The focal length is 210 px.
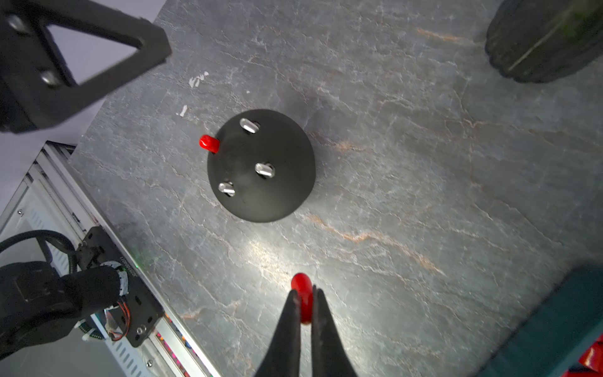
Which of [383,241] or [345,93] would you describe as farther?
[345,93]

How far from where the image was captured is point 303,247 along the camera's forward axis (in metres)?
0.284

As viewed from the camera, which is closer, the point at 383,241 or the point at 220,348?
the point at 383,241

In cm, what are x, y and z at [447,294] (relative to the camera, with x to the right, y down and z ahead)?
(16.4, 11.8, 24.1)

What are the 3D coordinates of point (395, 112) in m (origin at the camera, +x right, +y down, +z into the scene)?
(0.118, -0.084, 0.269)

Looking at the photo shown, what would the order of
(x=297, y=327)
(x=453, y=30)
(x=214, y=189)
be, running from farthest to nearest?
(x=453, y=30)
(x=214, y=189)
(x=297, y=327)

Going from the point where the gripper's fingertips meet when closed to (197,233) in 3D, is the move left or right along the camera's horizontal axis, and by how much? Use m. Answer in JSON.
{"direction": "left", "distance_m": 0.162}

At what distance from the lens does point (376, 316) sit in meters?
0.257

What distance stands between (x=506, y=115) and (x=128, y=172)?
1.809ft

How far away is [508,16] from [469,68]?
0.050 metres

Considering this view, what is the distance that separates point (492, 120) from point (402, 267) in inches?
7.45

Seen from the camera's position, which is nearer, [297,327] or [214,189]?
[297,327]

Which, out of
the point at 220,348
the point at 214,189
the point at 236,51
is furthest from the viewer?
the point at 236,51

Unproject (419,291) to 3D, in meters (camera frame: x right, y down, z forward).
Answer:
(0.137, 0.118, 0.248)

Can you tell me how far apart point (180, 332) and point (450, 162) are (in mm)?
434

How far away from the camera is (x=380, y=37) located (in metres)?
0.281

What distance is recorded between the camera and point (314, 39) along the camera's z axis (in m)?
0.302

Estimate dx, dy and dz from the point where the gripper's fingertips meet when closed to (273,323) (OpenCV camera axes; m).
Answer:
(-0.040, 0.126, 0.191)

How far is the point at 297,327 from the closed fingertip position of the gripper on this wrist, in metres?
0.016

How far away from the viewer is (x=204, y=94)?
0.341m

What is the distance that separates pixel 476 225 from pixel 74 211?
0.629 m

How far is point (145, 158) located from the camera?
360mm

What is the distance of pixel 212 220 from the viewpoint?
1.049 ft

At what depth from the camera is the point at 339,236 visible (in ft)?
0.898

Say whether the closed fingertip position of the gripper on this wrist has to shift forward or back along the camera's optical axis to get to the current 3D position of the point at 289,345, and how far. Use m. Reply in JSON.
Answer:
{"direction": "back", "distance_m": 0.025}

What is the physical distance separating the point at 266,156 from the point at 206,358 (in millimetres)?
305

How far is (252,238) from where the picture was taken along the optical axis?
30.3 cm
